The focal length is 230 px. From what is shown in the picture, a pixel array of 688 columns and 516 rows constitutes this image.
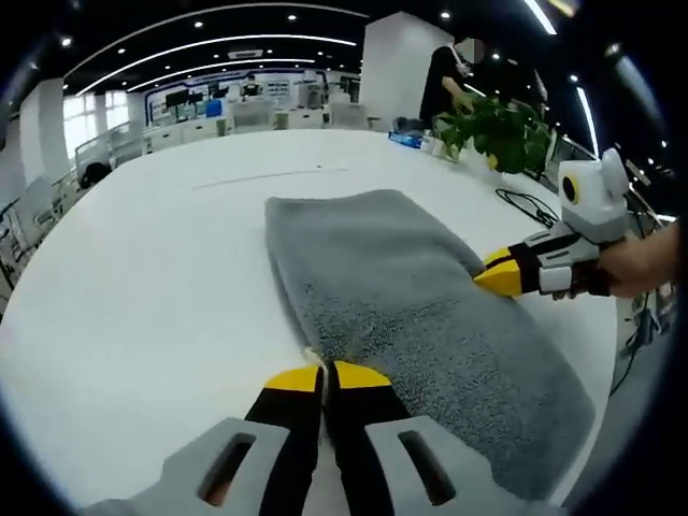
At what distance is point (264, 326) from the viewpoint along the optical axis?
14.6 centimetres

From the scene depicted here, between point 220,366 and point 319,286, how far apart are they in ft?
0.278

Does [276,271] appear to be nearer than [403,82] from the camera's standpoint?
Yes

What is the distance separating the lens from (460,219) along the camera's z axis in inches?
12.02

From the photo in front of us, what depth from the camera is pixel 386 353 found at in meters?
0.122

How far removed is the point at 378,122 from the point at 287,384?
328.7 cm

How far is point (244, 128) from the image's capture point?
207.4 centimetres

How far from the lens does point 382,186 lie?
1.199 ft

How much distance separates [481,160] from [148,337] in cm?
82.1

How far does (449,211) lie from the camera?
0.323 meters

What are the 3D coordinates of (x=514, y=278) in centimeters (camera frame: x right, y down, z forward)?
(15.5, 1.5, 15.4)

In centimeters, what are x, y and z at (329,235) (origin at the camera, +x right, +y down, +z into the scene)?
(-0.7, -2.2, 19.3)

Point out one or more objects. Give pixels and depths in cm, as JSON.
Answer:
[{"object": "potted plant", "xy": [500, 134], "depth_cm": 43.4}, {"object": "grey towel", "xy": [419, 323], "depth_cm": 13.6}]

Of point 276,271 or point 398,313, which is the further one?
point 276,271

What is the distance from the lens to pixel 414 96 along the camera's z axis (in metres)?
2.287

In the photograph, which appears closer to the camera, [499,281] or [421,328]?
[421,328]

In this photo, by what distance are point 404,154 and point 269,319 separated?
656mm

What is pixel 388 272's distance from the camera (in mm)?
168
